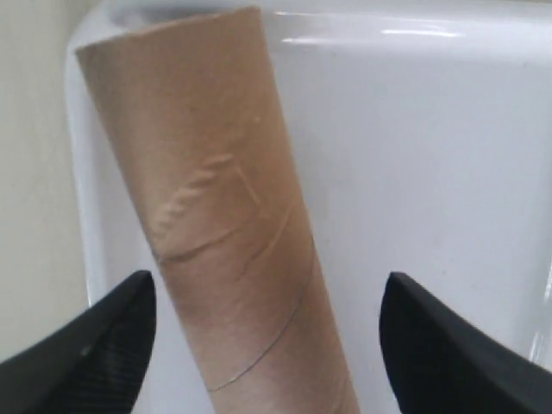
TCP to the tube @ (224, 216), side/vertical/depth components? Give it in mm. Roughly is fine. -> left: 12 mm; up: 27 mm; back: 2 mm
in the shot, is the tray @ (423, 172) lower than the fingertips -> no
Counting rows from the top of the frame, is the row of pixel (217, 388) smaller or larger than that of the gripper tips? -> larger
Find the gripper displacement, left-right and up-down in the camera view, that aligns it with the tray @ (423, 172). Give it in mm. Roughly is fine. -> right: 61 mm; up: 19 mm
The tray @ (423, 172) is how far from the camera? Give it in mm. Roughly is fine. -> about 170 mm
